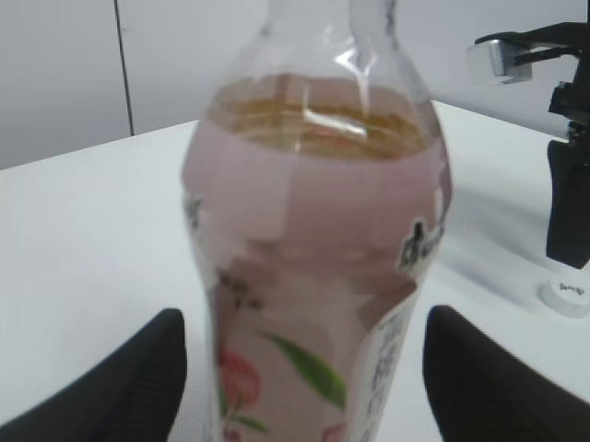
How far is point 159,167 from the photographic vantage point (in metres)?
0.407

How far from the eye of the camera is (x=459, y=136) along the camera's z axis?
1.791 ft

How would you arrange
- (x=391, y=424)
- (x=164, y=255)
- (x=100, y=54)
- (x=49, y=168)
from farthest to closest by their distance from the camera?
(x=100, y=54) → (x=49, y=168) → (x=164, y=255) → (x=391, y=424)

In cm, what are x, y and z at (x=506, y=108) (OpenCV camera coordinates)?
(29.7, -13.7, 64.1)

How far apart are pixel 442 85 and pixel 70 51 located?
502 mm

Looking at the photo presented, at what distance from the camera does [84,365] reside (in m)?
0.218

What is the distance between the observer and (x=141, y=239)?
12.16 inches

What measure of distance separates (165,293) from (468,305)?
7.34 inches

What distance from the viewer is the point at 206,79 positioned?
23.07 inches

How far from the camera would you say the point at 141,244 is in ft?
1.000

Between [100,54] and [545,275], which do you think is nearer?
[545,275]

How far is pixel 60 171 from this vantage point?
381mm

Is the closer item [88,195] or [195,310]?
[195,310]

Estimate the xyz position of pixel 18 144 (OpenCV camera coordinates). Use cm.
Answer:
(-27.2, -6.1, 45.1)

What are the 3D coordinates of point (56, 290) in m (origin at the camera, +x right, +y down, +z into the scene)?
(-0.135, 0.048, 0.260)

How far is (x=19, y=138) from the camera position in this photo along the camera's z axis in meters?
0.450

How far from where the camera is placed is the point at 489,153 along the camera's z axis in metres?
0.508

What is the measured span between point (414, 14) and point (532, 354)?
560 mm

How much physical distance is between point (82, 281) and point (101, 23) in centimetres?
31.5

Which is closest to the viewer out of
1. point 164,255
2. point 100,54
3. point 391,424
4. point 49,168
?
point 391,424

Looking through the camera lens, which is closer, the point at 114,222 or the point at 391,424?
the point at 391,424

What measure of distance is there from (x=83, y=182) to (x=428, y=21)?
534 mm

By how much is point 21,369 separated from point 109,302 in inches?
2.09
